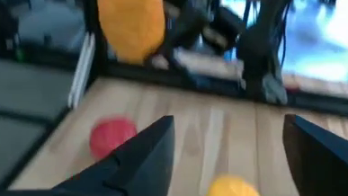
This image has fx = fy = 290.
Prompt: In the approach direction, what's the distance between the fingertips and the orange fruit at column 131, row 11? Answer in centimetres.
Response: 12.4

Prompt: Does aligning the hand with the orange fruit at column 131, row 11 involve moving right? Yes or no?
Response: No

